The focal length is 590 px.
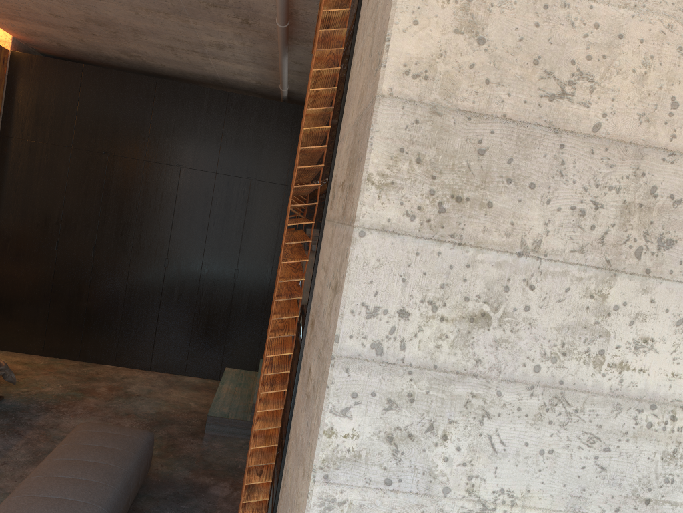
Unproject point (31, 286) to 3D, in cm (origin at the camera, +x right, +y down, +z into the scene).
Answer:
(-318, 30, 607)

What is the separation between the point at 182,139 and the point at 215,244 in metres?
1.13

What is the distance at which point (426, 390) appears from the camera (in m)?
0.93

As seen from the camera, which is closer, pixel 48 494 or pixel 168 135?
pixel 48 494

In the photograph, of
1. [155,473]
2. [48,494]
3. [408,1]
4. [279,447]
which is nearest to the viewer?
[408,1]

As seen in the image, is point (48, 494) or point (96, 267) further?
point (96, 267)

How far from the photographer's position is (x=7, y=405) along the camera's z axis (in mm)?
4749

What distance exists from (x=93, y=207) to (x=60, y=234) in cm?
43

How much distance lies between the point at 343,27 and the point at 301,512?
1.28 metres

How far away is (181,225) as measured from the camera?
20.2ft

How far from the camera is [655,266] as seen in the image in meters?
0.95

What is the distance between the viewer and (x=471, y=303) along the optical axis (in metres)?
0.92

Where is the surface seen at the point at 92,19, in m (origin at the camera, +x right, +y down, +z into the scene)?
(-2.00, -1.90, 4.75)

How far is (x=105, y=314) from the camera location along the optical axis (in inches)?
243

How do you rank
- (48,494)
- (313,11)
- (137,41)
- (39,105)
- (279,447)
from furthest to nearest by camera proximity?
(39,105)
(137,41)
(313,11)
(48,494)
(279,447)

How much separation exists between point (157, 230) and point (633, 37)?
5.74m

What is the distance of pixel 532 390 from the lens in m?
0.94

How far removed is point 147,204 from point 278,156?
1.44 metres

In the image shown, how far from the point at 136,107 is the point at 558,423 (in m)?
5.92

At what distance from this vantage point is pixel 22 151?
235 inches

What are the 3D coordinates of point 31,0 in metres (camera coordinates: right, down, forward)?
(-2.37, -1.95, 4.52)

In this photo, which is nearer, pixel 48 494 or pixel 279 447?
pixel 279 447

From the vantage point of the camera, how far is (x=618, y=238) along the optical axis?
936mm
